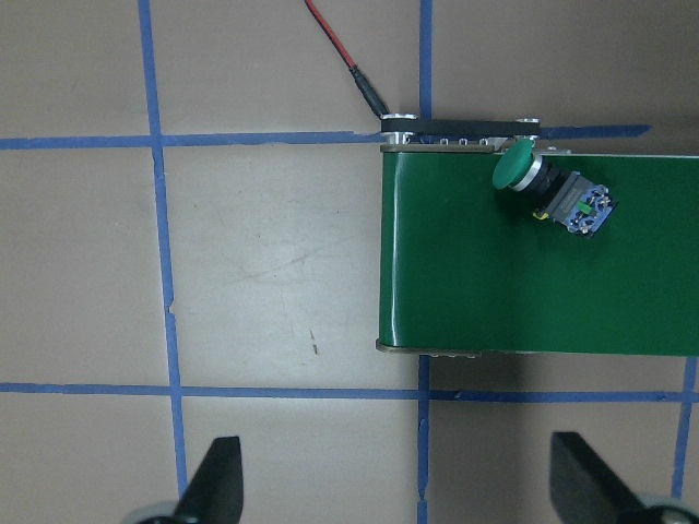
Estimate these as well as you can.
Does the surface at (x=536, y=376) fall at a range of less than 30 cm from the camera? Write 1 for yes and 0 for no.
0
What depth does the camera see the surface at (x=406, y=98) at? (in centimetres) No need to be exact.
43
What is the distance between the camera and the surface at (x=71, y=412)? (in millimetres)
505
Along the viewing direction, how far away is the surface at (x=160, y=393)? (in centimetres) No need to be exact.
50
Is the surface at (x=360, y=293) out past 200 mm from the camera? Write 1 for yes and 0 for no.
1
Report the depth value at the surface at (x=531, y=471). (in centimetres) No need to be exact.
49
